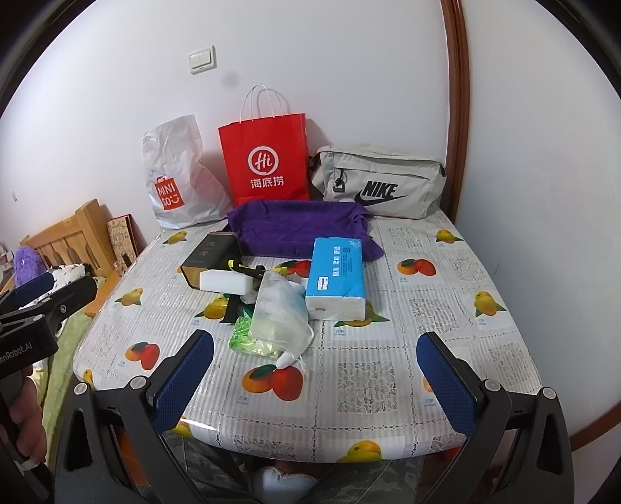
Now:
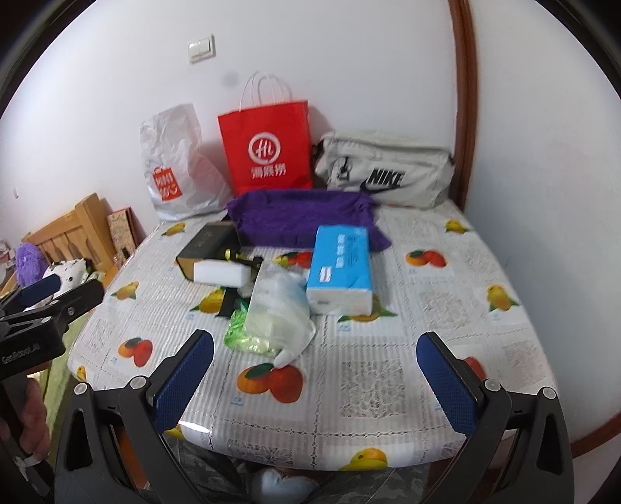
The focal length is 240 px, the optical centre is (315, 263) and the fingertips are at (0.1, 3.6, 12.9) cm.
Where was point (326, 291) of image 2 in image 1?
[323, 298]
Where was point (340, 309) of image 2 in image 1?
[336, 315]
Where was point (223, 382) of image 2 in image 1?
[229, 383]
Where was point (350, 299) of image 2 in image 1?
[345, 306]
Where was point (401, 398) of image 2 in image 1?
[392, 395]
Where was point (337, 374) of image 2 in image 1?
[334, 374]
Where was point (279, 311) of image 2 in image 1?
[281, 317]
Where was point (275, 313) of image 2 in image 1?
[277, 319]
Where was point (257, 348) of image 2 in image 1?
[261, 351]
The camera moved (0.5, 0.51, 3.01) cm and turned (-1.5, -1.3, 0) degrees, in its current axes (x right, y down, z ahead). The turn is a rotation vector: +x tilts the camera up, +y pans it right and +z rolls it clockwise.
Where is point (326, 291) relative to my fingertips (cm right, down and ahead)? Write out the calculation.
In image 1: (323, 298)
Lens distortion: small
With the camera's turn undone = (323, 298) rotated by (1.5, 1.3, 0) degrees = (328, 292)
Parallax in x = 328 - 326 = 2 px, too small to triangulate
Estimated depth ≈ 31.7 cm
Right of the camera = (x - centre x) · depth / focal length = (326 - 315) · 31.7 / 240 = 1.5 cm
Down from the camera = (y - centre y) · depth / focal length = (291 - 263) · 31.7 / 240 = 3.7 cm
From the fingertips = (right, down, depth) - fingertips = (1.5, 3.7, 31.7) - (0.1, 3.6, 12.9) = (1.4, 0.1, 18.8) cm
Between the fingers? no
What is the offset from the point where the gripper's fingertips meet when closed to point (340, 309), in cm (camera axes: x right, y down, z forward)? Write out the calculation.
In image 1: (336, 315)
Lens distortion: small
With the camera's turn undone = (336, 315) rotated by (1.5, 1.3, 0) degrees = (341, 309)
Parallax in x = 341 - 340 = 1 px, too small to triangulate
Estimated depth ≈ 33.6 cm
Right of the camera = (x - centre x) · depth / focal length = (340 - 315) · 33.6 / 240 = 3.5 cm
Down from the camera = (y - centre y) · depth / focal length = (309 - 263) · 33.6 / 240 = 6.4 cm
From the fingertips = (right, down, depth) - fingertips = (3.5, 6.4, 33.6) - (0.1, 3.6, 12.9) = (3.4, 2.8, 20.7) cm
Between the fingers? no
